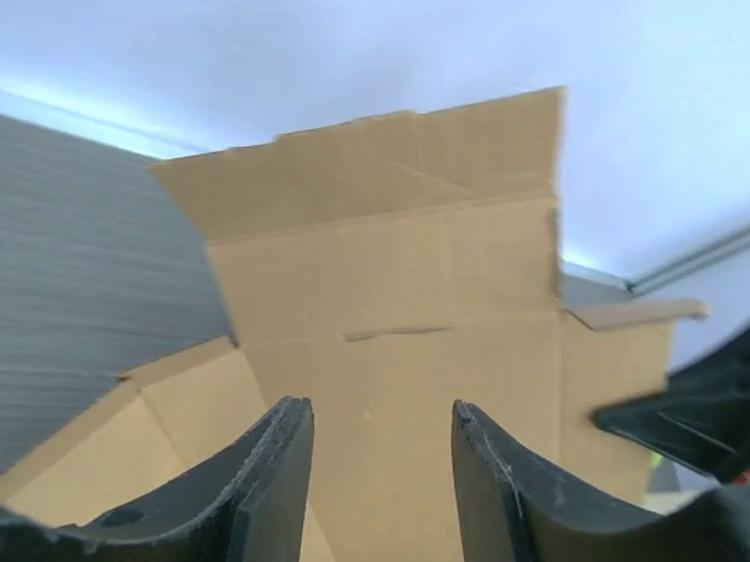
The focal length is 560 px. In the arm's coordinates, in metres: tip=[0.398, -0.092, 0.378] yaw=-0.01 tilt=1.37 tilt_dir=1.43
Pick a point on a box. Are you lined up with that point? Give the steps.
Box: at (383, 248)
Where the gripper would land, going straight down: (128, 544)
Error right in the picture ≈ 0.045 m
Error up in the picture ≈ 0.112 m
Picture right, in the arm's axes = (cos(yaw), sin(yaw)) = (cos(-0.01), sin(-0.01)) = (1.000, -0.010)
Picture up, in the arm's axes = (-sin(yaw), cos(yaw)) = (0.010, 1.000)
Move = error right × picture right + error up × picture up = 0.045 × (1.000, -0.010) + 0.112 × (0.010, 1.000) = (0.046, 0.112) m
Target = tip + move = (0.398, -0.092) + (0.046, 0.112) = (0.444, 0.020) m
Length of the move = √(0.046² + 0.112²) = 0.121 m
Lined up (within 0.02 m)? 0.121 ≥ 0.02, so no
